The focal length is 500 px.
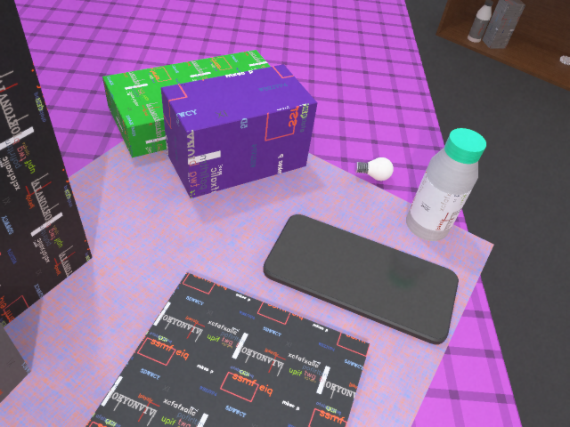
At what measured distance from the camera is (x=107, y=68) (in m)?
0.605

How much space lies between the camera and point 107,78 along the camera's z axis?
0.523 meters

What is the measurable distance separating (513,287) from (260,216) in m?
0.974

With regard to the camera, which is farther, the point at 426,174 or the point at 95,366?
the point at 426,174

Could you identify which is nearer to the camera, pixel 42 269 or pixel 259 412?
pixel 259 412

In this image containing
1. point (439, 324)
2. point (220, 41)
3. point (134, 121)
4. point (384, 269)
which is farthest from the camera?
point (220, 41)

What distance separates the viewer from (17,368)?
0.332 metres

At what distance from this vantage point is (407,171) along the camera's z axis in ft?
1.752

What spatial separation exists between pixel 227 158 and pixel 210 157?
0.018 meters

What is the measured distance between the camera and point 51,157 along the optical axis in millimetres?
327

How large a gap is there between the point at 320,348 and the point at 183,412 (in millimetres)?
108

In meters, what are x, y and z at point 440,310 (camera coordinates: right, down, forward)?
(0.128, 0.079, 0.408)

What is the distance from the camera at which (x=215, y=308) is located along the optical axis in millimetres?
386

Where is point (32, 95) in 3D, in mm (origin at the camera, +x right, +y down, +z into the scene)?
(-148, -69, 292)

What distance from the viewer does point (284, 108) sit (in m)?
0.449

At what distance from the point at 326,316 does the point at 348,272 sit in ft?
0.146

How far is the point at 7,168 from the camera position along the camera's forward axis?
0.991ft
